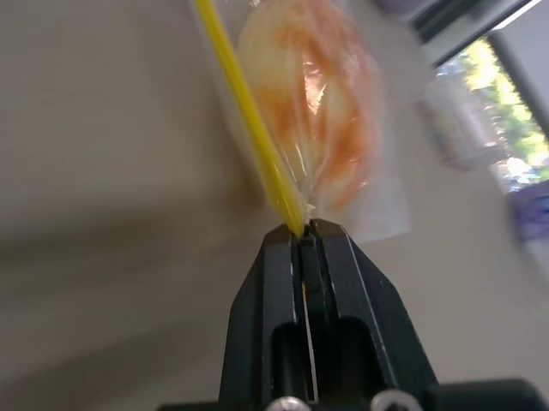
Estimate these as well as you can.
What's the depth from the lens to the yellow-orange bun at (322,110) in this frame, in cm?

10.8 cm

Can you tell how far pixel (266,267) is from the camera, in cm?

7.3 cm

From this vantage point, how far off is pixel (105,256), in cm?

8.4 cm

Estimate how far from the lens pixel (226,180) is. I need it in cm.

11.9 cm

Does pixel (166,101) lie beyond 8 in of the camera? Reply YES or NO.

NO

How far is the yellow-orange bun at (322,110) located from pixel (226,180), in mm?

40 mm

